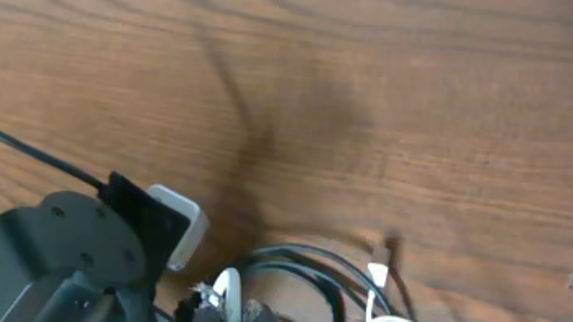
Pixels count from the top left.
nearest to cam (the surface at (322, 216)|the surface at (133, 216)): the surface at (133, 216)
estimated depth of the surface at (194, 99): 47.4 centimeters
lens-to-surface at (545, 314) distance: 36.0 centimeters
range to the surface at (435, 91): 41.5 centimeters
